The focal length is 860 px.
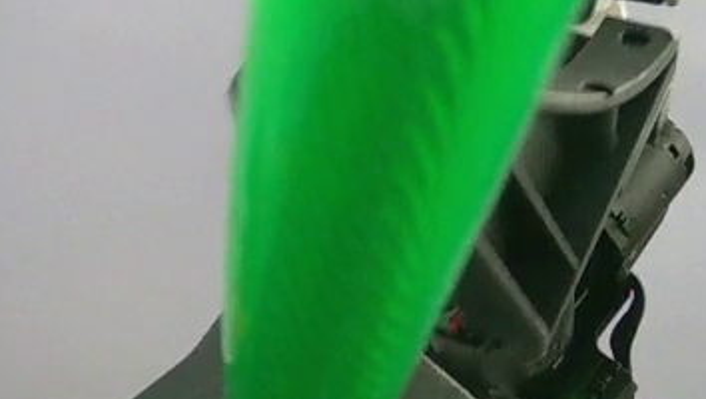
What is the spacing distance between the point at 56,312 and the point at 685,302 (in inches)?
26.14

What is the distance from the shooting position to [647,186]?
32.1cm

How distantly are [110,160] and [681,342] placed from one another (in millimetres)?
630

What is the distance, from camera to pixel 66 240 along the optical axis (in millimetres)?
940

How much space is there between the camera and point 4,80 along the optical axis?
3.129 feet

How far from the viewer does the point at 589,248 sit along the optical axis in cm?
22.9

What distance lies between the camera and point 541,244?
222mm

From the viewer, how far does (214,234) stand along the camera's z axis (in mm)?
927

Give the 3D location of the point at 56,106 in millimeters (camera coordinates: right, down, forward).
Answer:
(-333, -104, 948)

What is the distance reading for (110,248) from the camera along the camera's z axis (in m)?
0.94

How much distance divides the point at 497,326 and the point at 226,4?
2.543 ft

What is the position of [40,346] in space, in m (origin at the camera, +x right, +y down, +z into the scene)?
(-0.345, 0.161, 0.935)

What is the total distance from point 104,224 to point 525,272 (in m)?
0.78

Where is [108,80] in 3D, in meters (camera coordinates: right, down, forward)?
(-0.273, -0.133, 0.944)

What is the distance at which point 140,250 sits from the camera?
0.93 metres

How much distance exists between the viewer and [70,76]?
0.95 meters

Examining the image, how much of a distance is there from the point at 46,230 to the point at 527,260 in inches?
32.18
